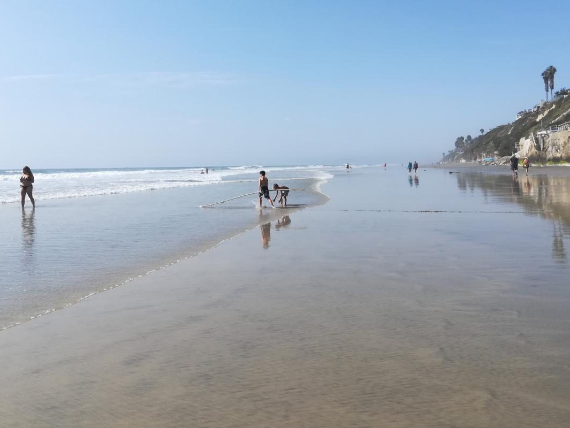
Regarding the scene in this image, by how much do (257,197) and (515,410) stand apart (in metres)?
23.4

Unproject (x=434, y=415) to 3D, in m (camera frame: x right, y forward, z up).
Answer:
(0.95, 2.95, -1.29)

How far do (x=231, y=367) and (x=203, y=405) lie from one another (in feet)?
1.94

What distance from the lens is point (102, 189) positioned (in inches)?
1379

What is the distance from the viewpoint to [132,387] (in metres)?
3.49

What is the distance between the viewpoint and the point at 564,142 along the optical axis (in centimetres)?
6439

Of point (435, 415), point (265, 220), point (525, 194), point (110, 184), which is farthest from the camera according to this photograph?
point (110, 184)

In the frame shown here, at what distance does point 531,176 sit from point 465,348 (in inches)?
1575

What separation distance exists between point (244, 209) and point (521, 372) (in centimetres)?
1582

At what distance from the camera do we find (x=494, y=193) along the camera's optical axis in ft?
72.0

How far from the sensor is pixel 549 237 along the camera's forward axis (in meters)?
9.43

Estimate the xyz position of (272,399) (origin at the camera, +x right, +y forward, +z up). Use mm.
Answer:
(-84, 3240, -1286)

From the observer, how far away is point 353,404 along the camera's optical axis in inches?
123

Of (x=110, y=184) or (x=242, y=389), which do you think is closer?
(x=242, y=389)

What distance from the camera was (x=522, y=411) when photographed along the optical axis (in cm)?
293

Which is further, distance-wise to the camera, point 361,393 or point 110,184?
point 110,184

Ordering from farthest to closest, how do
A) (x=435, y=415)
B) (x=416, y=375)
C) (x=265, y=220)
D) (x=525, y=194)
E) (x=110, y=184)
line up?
(x=110, y=184) → (x=525, y=194) → (x=265, y=220) → (x=416, y=375) → (x=435, y=415)

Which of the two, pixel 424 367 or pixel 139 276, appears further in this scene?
pixel 139 276

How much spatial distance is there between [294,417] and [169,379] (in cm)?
112

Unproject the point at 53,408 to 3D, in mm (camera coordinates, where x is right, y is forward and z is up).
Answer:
(-1586, 3236, -1330)

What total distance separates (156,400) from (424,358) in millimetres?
2113

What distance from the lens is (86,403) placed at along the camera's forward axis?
3.29 meters

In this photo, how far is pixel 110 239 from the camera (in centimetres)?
1123
